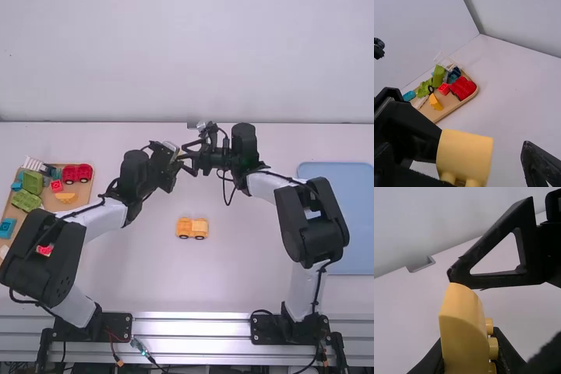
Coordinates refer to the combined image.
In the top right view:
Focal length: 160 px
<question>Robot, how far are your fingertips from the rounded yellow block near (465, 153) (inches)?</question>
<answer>roughly 0.2 in</answer>
